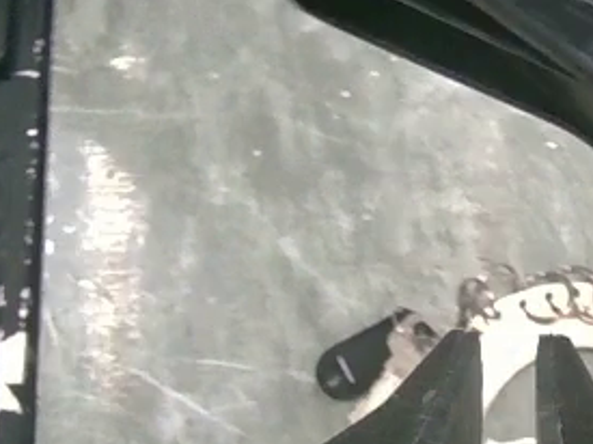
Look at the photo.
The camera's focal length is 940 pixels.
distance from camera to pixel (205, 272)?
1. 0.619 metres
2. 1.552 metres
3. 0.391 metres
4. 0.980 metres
3. 0.391 metres

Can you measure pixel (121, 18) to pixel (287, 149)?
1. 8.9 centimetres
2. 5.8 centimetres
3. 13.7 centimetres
1. 8.9 centimetres

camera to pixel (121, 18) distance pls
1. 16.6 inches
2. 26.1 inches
1. 16.6 inches

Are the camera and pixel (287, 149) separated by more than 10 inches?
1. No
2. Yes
2. Yes

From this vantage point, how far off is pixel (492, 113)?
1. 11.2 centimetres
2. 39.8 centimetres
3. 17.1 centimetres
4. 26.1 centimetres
2. 39.8 centimetres

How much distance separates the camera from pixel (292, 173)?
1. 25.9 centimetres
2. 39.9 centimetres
2. 39.9 centimetres

